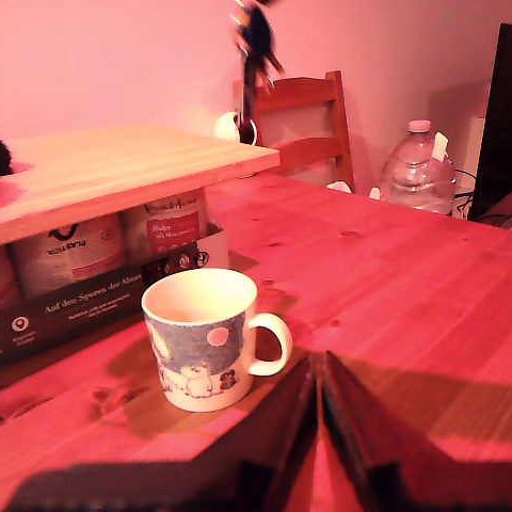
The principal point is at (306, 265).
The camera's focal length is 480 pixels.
1. Identify the mug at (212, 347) and give its position relative to the camera as x, y, z in cm, using the axes x right, y down, z forward.
-6.5, 5.7, 33.7
2. In cm, what is the displacement from the camera's optical center to the bottle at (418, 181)? Use the axes x right, y down, z forward.
24.4, -18.3, 105.0
